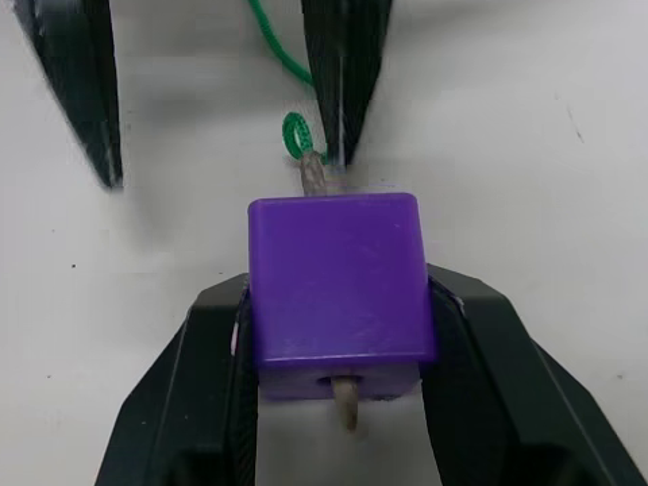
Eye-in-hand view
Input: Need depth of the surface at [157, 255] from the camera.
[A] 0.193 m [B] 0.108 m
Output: B
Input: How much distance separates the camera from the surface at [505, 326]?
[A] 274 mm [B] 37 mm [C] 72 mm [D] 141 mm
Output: C
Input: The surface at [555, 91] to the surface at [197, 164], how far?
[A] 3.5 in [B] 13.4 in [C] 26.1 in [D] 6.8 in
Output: A
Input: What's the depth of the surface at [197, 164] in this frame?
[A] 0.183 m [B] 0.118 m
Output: B
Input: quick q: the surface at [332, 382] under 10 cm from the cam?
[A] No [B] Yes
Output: B
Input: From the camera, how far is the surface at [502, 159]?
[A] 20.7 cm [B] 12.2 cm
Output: B
